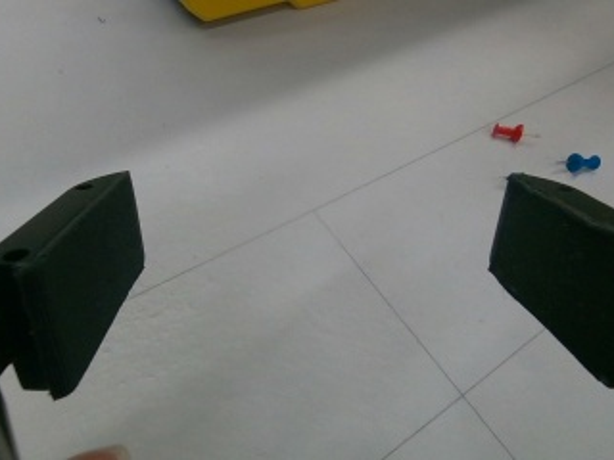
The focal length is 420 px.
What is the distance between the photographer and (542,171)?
8.33 inches

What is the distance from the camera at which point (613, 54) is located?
0.280 m

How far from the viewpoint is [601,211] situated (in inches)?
3.00

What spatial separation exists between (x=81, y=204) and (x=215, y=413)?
0.279ft

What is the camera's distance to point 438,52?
0.263 meters

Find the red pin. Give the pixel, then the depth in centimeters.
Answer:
(505,131), 22.0 centimeters

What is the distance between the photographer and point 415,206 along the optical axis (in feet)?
0.625

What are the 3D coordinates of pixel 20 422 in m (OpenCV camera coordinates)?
(-0.089, 0.060, 0.123)

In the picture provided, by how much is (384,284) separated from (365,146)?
0.252ft

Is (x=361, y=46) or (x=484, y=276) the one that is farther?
(x=361, y=46)

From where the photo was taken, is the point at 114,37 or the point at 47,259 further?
the point at 114,37

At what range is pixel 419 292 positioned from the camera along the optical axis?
16.5cm

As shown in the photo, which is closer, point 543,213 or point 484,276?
point 543,213

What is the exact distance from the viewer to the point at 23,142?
188mm

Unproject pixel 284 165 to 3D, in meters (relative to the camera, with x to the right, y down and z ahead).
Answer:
(-0.011, -0.030, 0.197)

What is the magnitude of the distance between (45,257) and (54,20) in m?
0.255

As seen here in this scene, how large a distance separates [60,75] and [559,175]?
0.265m

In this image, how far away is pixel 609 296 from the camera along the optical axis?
0.069 metres
